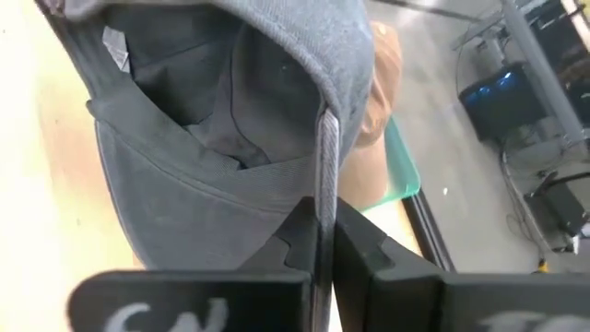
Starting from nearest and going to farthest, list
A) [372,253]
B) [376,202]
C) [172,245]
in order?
[372,253]
[172,245]
[376,202]

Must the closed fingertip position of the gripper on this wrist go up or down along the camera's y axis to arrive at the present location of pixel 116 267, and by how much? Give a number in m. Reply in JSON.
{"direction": "down", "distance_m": 0.072}

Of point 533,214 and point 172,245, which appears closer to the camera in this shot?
point 172,245

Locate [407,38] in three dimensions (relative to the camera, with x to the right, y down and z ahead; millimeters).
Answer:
(931, -1040, 2458)

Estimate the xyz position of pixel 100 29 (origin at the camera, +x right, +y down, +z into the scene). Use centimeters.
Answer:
(-8.8, -6.1, 13.4)

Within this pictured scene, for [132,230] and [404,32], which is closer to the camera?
[132,230]

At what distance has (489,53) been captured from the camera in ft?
8.78

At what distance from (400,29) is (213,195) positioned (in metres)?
2.72

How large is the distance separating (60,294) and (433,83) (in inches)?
106.72

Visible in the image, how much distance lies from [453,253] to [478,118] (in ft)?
4.17

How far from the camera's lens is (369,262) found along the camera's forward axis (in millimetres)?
63

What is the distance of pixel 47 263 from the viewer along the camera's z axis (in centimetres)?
23.7

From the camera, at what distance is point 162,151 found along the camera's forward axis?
14.4 cm

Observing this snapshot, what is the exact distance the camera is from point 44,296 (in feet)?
0.75

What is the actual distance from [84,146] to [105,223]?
0.248 ft

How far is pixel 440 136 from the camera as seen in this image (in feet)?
7.46

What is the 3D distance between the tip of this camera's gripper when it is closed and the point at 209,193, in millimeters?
57

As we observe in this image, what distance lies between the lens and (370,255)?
6.5 cm

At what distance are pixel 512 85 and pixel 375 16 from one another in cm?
118.6

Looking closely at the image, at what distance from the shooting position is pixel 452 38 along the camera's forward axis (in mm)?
2884

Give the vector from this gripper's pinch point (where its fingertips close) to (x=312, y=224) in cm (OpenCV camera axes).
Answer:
(-0.6, -0.2, -2.8)

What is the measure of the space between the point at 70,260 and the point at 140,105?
184 millimetres

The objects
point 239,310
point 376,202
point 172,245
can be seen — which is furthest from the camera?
point 376,202

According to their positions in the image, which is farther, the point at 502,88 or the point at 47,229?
the point at 502,88

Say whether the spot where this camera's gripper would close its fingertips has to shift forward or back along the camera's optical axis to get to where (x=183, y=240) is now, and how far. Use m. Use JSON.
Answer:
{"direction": "forward", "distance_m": 0.037}

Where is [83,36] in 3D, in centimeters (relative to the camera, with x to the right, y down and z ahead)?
(-9.4, -5.7, 13.2)

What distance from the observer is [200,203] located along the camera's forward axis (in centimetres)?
13.9
